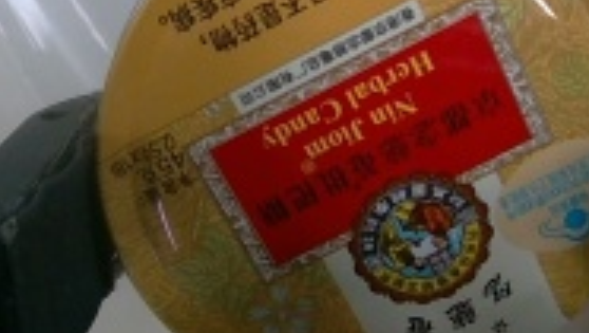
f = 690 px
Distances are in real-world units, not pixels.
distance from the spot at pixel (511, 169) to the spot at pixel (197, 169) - 3.4 cm
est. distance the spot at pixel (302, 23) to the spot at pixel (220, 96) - 1.2 cm
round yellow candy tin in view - Yes
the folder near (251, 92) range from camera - Not in the image
